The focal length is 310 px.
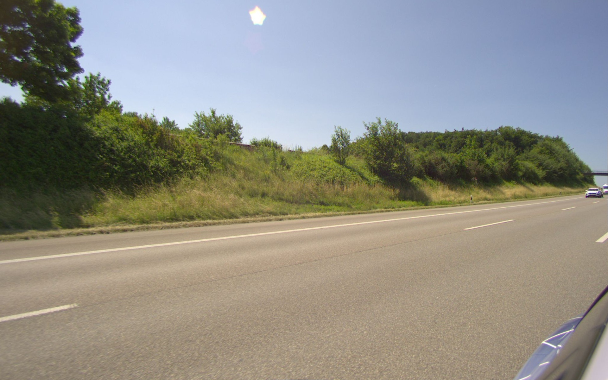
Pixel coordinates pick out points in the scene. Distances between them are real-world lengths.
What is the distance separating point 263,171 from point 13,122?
13.4 m

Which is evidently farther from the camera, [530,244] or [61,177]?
[61,177]

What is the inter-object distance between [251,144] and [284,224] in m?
14.9

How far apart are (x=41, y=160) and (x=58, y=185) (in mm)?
1256

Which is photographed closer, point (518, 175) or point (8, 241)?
point (8, 241)

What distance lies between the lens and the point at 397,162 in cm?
3336

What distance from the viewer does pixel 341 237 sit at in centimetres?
968

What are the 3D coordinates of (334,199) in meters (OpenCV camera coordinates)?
(2.57, 0.93, 23.37)

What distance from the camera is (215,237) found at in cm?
951

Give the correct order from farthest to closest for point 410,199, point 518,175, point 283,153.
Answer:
point 518,175 → point 410,199 → point 283,153

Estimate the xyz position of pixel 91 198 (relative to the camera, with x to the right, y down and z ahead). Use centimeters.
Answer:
(-900, 49, 1355)

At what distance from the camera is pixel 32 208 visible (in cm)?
1220

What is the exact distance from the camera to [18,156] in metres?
13.5

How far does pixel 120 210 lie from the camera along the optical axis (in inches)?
519

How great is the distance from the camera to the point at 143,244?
832 centimetres

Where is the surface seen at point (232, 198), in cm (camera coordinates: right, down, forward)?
(-377, 63, 1769)

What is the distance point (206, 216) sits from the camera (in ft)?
49.7

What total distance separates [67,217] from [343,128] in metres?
23.4

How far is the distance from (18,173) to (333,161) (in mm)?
21979

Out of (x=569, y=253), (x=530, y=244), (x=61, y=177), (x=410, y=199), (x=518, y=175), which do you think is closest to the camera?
(x=569, y=253)

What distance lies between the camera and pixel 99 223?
12261 millimetres

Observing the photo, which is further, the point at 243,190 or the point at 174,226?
the point at 243,190

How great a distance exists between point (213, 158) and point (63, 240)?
40.3 ft
